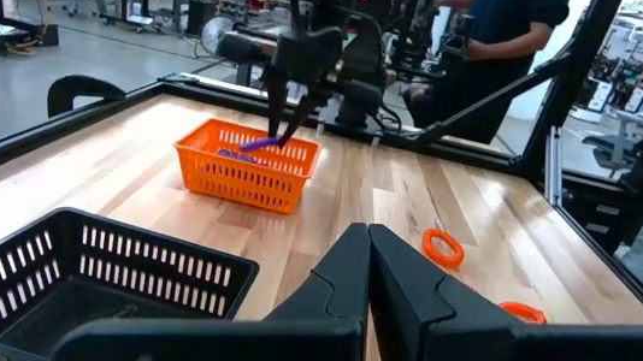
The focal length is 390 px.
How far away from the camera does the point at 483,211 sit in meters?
0.575

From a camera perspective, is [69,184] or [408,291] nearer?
[408,291]

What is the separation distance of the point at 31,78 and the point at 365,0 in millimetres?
3420

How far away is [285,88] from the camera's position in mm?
439

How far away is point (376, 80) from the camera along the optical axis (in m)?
0.670

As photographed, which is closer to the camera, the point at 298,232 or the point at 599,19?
the point at 298,232

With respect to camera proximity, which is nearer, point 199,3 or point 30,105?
point 30,105

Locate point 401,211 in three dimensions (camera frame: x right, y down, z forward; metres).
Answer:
(0.108, 0.041, 0.519)

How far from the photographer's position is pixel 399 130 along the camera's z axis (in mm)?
777

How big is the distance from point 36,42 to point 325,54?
4428mm

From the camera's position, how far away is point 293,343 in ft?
0.115

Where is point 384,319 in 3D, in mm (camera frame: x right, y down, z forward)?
(14, 30, 84)

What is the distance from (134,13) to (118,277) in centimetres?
500.8

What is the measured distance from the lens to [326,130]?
75.1 cm

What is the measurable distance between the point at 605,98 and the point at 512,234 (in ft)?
10.589

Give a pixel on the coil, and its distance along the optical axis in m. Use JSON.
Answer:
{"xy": [251, 146], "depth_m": 0.476}

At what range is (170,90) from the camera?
761mm

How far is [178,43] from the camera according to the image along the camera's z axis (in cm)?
459.4
